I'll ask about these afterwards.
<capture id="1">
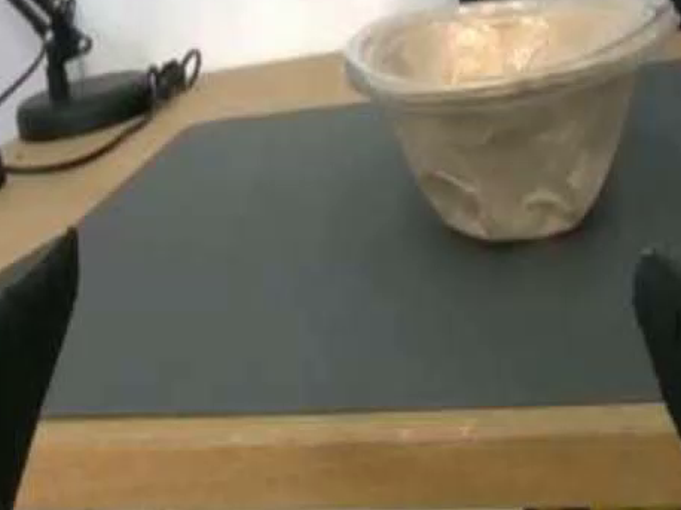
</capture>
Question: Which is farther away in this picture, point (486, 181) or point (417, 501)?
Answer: Point (486, 181).

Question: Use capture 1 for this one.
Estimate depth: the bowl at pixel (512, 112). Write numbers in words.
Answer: Twenty-eight centimetres.

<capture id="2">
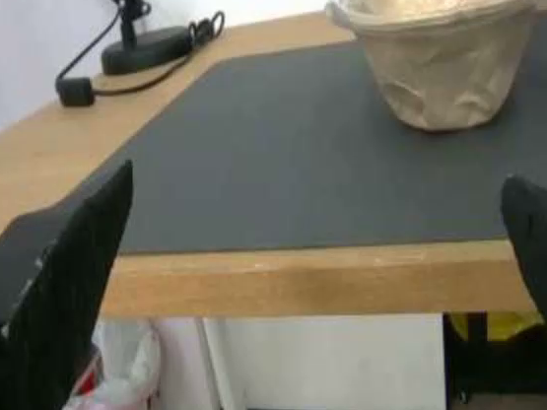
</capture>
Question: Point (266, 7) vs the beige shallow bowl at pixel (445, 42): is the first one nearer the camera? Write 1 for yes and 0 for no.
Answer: 0

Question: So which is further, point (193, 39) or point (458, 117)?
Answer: Point (193, 39).

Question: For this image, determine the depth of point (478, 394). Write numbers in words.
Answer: One hundred nineteen centimetres.

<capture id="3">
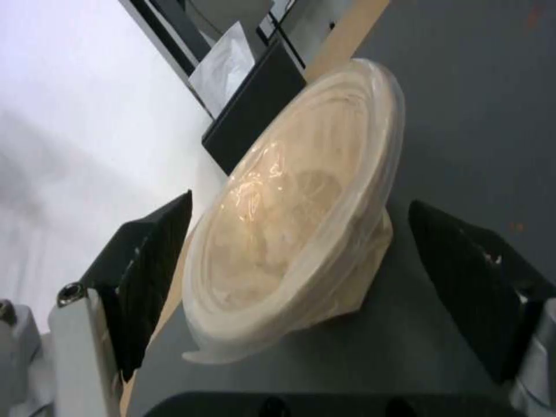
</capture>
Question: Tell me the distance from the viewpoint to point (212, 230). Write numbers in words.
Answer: Twenty-two centimetres.

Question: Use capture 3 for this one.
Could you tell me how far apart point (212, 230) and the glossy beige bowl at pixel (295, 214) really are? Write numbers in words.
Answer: Seven centimetres.

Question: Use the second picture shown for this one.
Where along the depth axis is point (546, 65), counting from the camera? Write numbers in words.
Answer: Thirty-eight centimetres.

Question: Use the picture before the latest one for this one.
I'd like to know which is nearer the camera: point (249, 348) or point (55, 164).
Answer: Point (55, 164).

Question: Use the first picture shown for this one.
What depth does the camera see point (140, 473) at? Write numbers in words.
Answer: Twenty-seven centimetres.

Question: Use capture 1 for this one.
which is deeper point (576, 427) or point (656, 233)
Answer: Point (656, 233).

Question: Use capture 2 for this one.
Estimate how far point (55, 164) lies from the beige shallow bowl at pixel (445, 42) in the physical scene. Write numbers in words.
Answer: Thirty-five centimetres.

